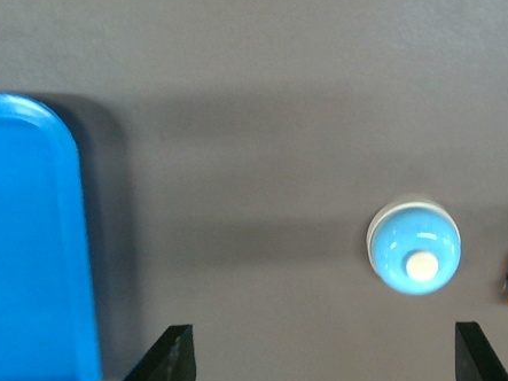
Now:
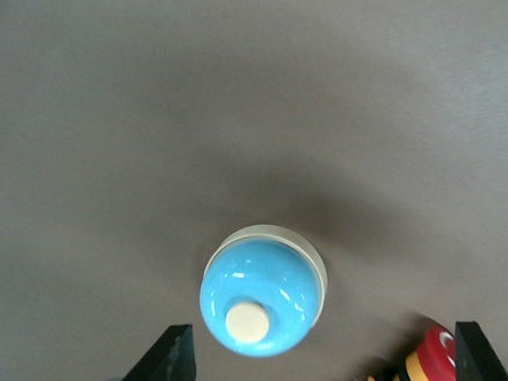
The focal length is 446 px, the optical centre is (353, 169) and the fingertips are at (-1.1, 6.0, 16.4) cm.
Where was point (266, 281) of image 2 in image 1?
[416, 235]
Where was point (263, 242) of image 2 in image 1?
[397, 214]
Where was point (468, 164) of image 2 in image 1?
[499, 84]
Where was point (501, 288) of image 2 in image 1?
out of view
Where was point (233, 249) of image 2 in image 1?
[381, 229]
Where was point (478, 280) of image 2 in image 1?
out of view
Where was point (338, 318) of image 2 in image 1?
[473, 235]
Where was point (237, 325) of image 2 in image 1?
[417, 272]
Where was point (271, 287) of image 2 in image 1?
[421, 237]
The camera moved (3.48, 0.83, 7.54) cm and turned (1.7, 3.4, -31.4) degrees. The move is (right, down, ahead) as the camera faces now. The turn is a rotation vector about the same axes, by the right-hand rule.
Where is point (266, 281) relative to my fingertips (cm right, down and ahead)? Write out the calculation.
In image 1: (416, 235)
Lens distortion: small
With the camera's turn undone = (416, 235) rotated by (-1.7, -3.4, 31.4) degrees = (344, 264)
Disparity in x = 344 - 266 = 78 px
Pixels from centre = 344 - 353 = -9 px
Depth = (focal length × move right - pixels from centre × move ahead) / disparity = (446 × 3.48 - (-9) × 7.54) / 78 = (1552.08 - (-67.86)) / 78 = 1619.94 / 78 = 20.8 cm
Right of the camera = (x - centre x) × depth / focal length = (266 - 353) × 20.8 / 446 = -4.1 cm
Down from the camera = (y - centre y) × depth / focal length = (281 - 169) × 20.8 / 446 = 5.2 cm
Offset = (right, down, depth) - fingertips = (-4.1, 5.2, 20.8) - (-1.1, 6.0, 16.4) = (-3.0, -0.8, 4.4) cm
Would the fingertips close on that exact spot? no
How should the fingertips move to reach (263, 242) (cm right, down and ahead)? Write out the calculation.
In image 1: (397, 214)
Lens distortion: small
With the camera's turn undone = (397, 214) rotated by (-1.7, -3.4, 31.4) degrees = (338, 236)
Disparity in x = 338 - 263 = 75 px
Pixels from centre = 338 - 353 = -15 px
Depth = (focal length × move right - pixels from centre × move ahead) / disparity = (446 × 3.48 - (-15) × 7.54) / 75 = (1552.08 - (-113.1)) / 75 = 1665.18 / 75 = 22.2 cm
Right of the camera = (x - centre x) × depth / focal length = (263 - 353) × 22.2 / 446 = -4.5 cm
Down from the camera = (y - centre y) × depth / focal length = (242 - 169) × 22.2 / 446 = 3.6 cm
Offset = (right, down, depth) - fingertips = (-4.5, 3.6, 22.2) - (-1.1, 6.0, 16.4) = (-3.4, -2.4, 5.8) cm
Would the fingertips close on that exact spot? no
